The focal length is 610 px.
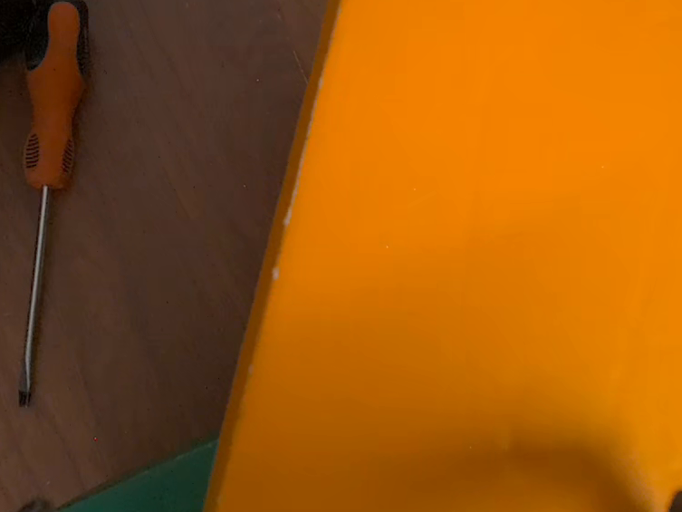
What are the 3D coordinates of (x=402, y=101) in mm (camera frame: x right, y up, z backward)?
(12, 27, -112)

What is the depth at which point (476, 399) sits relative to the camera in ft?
0.342

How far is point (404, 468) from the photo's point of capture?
0.330 ft

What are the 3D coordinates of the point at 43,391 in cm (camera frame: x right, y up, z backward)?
(-13.9, -5.7, -30.6)

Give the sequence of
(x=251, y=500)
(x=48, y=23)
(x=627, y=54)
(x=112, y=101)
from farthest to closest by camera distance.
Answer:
(x=112, y=101) > (x=48, y=23) > (x=627, y=54) > (x=251, y=500)

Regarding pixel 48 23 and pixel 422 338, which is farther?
pixel 48 23

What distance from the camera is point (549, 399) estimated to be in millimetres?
106

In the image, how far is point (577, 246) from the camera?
0.110 m

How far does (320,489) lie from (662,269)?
71 mm

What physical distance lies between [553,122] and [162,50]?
0.956 feet

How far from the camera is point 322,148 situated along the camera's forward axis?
0.355 feet

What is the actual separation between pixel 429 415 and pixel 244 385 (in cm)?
3.0

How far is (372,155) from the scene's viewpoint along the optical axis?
0.109m

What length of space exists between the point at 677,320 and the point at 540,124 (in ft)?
0.136

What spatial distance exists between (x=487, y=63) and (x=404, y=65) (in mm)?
17

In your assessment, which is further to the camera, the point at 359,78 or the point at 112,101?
the point at 112,101

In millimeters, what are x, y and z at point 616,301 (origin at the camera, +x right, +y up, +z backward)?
(50, -7, -109)

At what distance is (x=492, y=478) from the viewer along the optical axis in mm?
103

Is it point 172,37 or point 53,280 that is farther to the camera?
point 172,37

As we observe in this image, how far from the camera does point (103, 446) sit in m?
0.307

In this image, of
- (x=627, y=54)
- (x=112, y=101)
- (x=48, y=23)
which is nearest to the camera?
(x=627, y=54)

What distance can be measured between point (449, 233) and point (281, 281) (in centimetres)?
3.0

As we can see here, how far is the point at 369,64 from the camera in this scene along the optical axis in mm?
113
